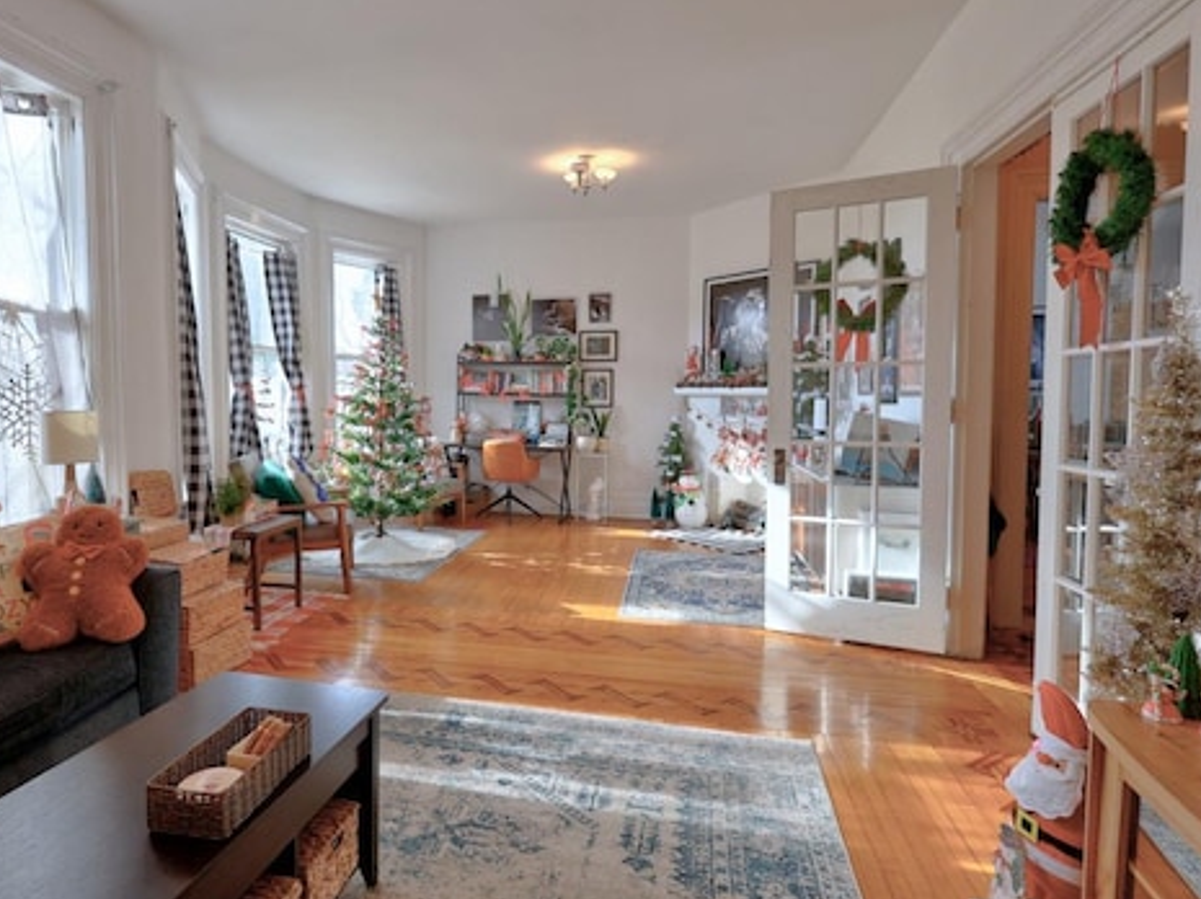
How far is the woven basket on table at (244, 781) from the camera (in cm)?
126.5
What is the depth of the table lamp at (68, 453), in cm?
263.3
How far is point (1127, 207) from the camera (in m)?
2.018
